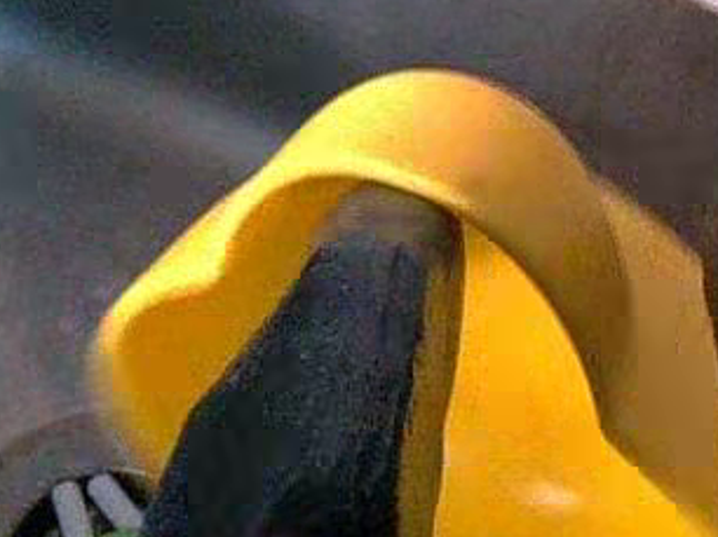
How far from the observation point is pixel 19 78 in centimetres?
31.5

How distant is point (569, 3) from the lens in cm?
22.4

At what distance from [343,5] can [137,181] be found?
0.336 feet

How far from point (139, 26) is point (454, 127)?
213 mm

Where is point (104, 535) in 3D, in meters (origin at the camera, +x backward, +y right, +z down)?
(-0.276, -0.067, 0.071)

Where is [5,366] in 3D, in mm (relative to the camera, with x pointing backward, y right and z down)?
(-294, -101, 27)

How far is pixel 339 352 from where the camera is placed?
6.8 centimetres

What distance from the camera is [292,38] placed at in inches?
10.67

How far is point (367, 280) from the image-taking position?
7.5 cm

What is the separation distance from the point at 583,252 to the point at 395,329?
0.039 metres

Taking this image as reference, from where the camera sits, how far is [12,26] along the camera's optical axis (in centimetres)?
30.5

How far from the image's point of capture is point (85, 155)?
0.320 m

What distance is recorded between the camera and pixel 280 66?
0.919ft

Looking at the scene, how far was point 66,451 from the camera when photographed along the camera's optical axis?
0.932 feet

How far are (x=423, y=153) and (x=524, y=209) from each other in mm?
12

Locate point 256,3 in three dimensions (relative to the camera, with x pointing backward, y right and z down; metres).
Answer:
(-0.267, -0.029, -0.075)
